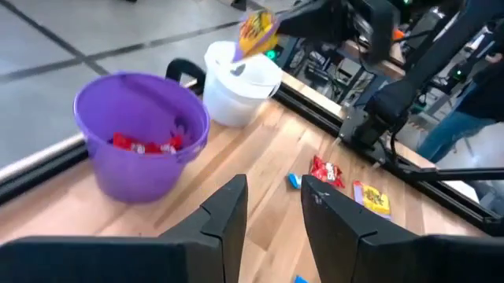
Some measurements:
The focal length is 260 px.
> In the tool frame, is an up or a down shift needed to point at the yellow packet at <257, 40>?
It's up in the gripper's frame.
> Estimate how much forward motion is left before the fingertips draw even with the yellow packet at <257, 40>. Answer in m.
Looks like 0.205 m.
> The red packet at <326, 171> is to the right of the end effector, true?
Yes.
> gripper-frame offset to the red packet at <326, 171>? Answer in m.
Shift 0.130 m right, 0.166 m down and 0.354 m forward.
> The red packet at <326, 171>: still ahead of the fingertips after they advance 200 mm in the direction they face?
Yes.
